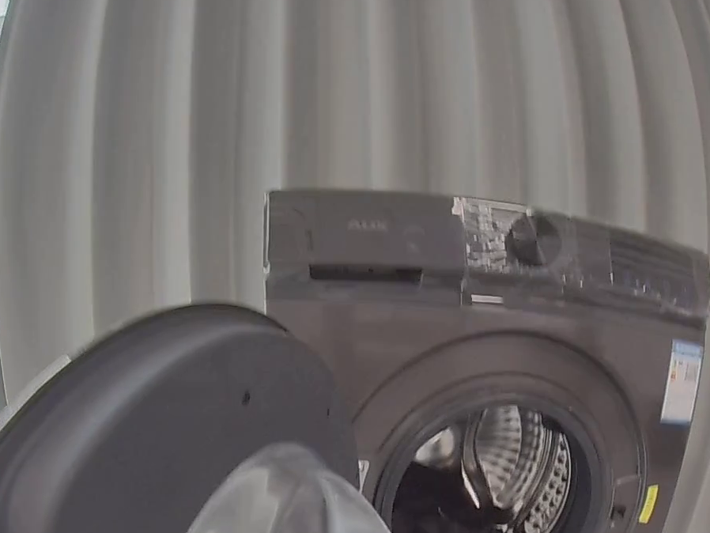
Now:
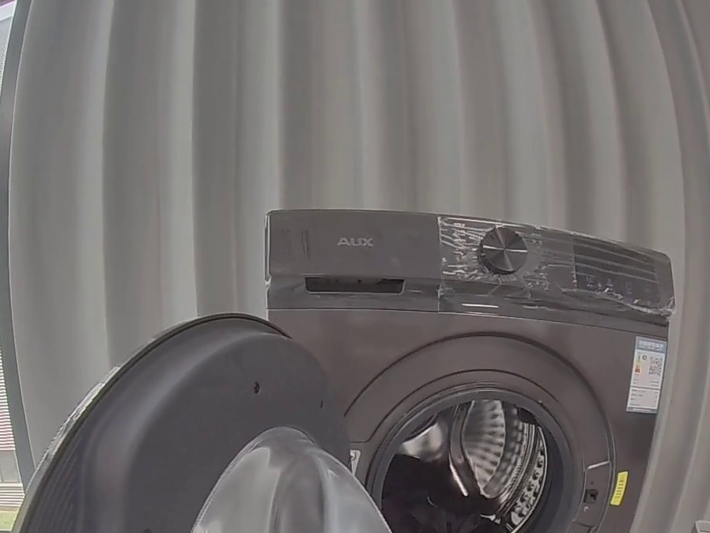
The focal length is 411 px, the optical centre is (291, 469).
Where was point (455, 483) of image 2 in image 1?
[468, 493]
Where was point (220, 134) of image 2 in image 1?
[218, 116]
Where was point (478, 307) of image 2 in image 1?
[499, 302]
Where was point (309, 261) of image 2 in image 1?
[313, 246]
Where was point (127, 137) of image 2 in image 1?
[120, 119]
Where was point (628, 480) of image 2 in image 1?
[658, 495]
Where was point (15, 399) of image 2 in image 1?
[1, 397]
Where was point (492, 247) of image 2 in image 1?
[523, 235]
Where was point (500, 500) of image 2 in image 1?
[513, 510]
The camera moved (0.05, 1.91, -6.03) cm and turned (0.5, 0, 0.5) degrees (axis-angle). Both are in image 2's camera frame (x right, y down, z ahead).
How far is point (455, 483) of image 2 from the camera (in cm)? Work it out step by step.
In image 1: (468, 493)
Lens distortion: too large to triangulate
Depth ≈ 79.7 cm
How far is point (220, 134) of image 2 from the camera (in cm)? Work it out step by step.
In image 1: (218, 116)
Lens distortion: too large to triangulate
Depth ≈ 73.5 cm
